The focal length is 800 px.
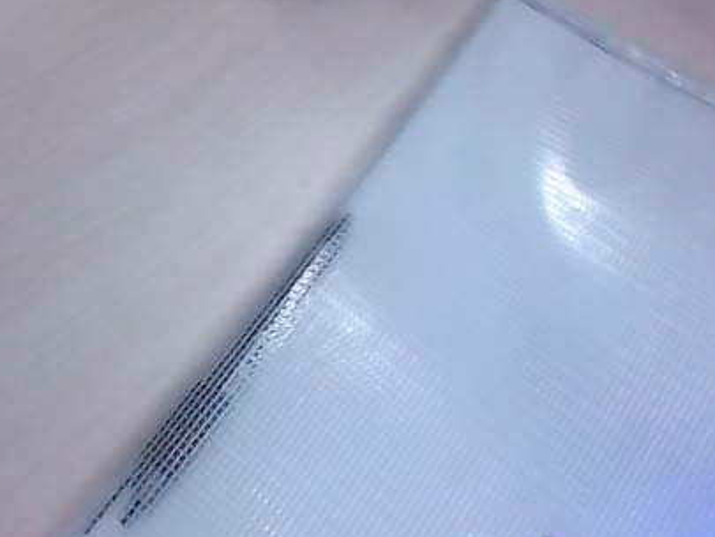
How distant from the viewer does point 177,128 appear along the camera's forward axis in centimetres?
33.6

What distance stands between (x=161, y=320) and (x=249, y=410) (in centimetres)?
5.0

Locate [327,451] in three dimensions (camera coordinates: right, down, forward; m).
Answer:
(-0.011, 0.068, 0.300)

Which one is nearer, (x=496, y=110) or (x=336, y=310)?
(x=336, y=310)

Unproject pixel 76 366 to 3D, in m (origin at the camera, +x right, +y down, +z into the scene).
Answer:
(-0.107, 0.037, 0.299)

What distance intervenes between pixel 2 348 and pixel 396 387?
5.96 inches

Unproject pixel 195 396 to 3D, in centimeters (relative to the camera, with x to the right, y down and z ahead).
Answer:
(-6.1, 4.9, 30.1)

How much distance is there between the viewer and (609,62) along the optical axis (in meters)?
0.37

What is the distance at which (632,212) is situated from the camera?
345mm

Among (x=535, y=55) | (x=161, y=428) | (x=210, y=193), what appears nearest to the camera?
(x=161, y=428)

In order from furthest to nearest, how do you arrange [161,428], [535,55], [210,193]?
[535,55] > [210,193] > [161,428]

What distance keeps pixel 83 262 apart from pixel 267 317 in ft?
0.25

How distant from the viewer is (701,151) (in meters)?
0.36

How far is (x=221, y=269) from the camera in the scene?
1.044ft

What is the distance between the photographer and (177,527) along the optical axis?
0.28 meters

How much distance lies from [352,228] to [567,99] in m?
0.12

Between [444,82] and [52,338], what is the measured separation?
0.20m

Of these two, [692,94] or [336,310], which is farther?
[692,94]

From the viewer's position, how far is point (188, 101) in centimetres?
34.1

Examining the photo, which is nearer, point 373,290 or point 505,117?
point 373,290

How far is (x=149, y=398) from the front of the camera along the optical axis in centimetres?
29.8

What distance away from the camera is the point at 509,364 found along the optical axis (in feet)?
1.04

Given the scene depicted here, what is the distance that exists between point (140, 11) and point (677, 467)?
11.48 inches
